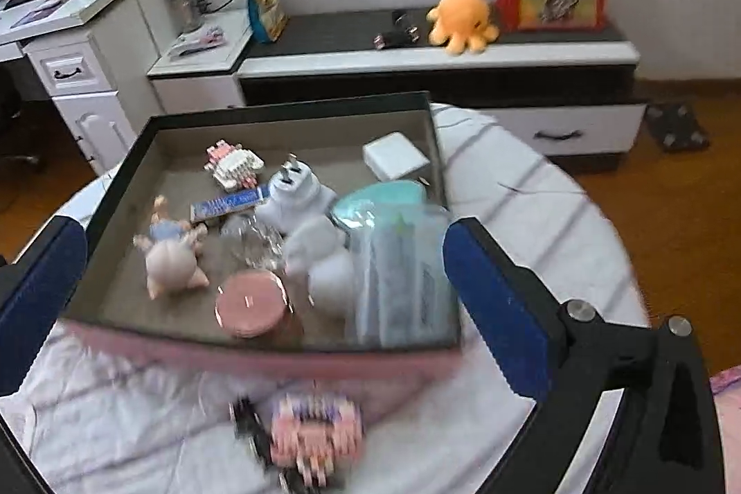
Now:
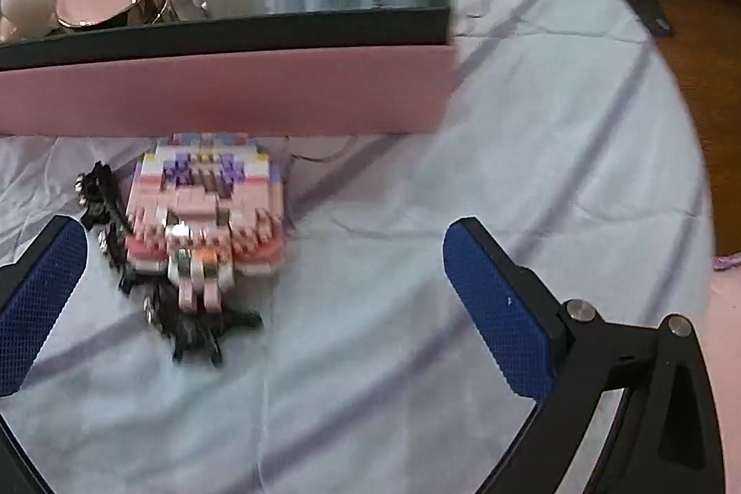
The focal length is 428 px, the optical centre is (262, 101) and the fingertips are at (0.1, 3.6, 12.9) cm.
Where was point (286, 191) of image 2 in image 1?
[361, 416]
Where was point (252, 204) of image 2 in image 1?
[345, 431]
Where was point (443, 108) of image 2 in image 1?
[456, 372]
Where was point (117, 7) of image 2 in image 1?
[262, 326]
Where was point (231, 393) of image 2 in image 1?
out of view
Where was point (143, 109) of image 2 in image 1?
[274, 371]
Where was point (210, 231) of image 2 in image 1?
[322, 446]
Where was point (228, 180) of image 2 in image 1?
[330, 416]
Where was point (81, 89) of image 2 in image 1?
[229, 358]
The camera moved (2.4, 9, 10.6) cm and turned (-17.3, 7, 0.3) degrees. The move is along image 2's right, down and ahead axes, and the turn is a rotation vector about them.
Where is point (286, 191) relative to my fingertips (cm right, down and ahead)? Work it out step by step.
Match in image 1: (361, 416)
Lens distortion: too large to triangulate
Depth ~ 15.2 cm
Right of the camera = (x - centre x) * depth / focal length = (286 - 262) * 15.2 / 428 = 0.9 cm
Down from the camera = (y - centre y) * depth / focal length = (191 - 101) * 15.2 / 428 = 3.2 cm
From the fingertips = (right, down, depth) - fingertips = (0.9, 3.2, 15.2) - (0.1, 3.6, 12.9) = (0.8, -0.4, 2.3) cm
If I closed now, would that point be between the fingertips? no
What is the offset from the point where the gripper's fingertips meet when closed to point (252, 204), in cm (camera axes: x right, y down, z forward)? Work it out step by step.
Match in image 1: (345, 431)
Lens distortion: too large to triangulate
Depth ~ 12.9 cm
Right of the camera = (x - centre x) * depth / focal length = (252 - 262) * 12.9 / 428 = -0.3 cm
Down from the camera = (y - centre y) * depth / focal length = (204 - 101) * 12.9 / 428 = 3.1 cm
From the fingertips = (right, down, depth) - fingertips = (-0.3, 3.1, 12.9) - (0.1, 3.6, 12.9) = (-0.4, -0.5, 0.0) cm
If I closed now, would that point be between the fingertips? yes
